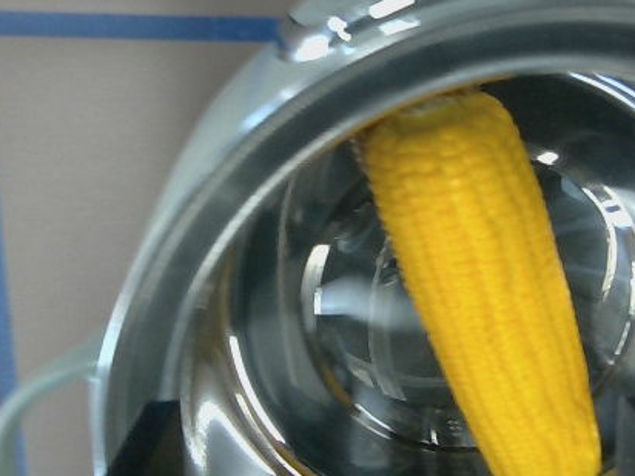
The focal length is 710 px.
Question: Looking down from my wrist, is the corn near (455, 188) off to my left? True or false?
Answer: false

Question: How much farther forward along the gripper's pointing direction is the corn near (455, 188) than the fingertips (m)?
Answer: 0.048 metres

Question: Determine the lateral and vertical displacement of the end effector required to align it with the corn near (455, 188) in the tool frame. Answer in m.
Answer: 0.021 metres right / 0.044 metres up

